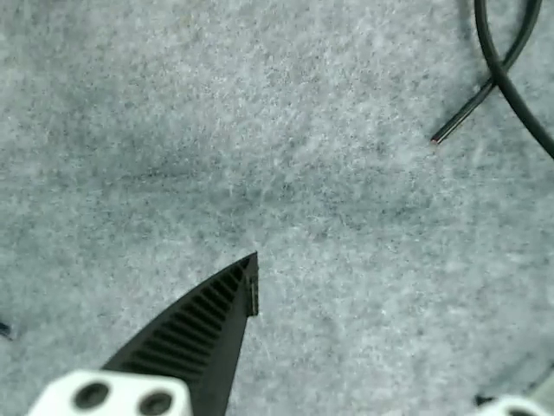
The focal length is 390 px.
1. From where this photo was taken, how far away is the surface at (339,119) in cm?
The surface at (339,119) sits 15.5 cm from the camera.
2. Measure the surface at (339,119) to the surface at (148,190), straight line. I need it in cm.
The vector from the surface at (339,119) to the surface at (148,190) has a length of 8.6 cm.
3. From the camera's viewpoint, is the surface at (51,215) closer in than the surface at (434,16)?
no
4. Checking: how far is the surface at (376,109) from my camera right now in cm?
The surface at (376,109) lies at roughly 15.2 cm from the camera.
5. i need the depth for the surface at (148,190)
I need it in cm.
The distance between the lens and the surface at (148,190) is 17.0 cm.
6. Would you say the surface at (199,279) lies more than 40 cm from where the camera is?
no
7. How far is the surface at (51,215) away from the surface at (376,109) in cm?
The estimated distance from the surface at (376,109) to the surface at (51,215) is 14.9 cm.
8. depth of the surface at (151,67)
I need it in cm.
From the viewpoint of this photo, the surface at (151,67) is 16.7 cm away.
